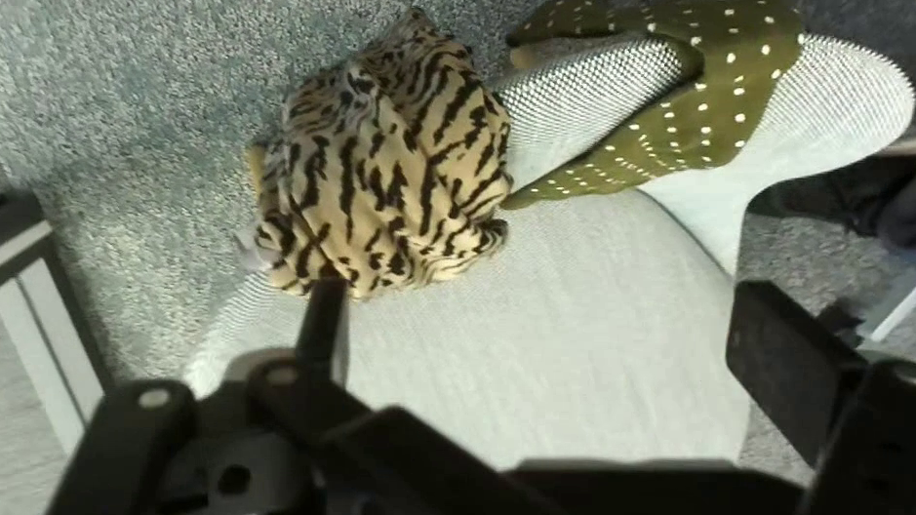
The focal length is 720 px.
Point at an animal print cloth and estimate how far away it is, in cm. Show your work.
Pixel: (380, 179)
Edges: (261, 257), (497, 100)
Apparent size = √((497 − 261)² + (257 − 100)²) = 283 px
Actual size ≈ 11.2 cm
Depth = focal length × actual size / apparent size = 720 × 11.2 / 283 = 28.5 cm
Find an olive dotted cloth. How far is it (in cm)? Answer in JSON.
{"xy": [736, 36], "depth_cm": 27.9}
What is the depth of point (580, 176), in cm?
37.6
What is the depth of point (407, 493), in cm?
8.3
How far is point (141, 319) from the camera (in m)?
1.19
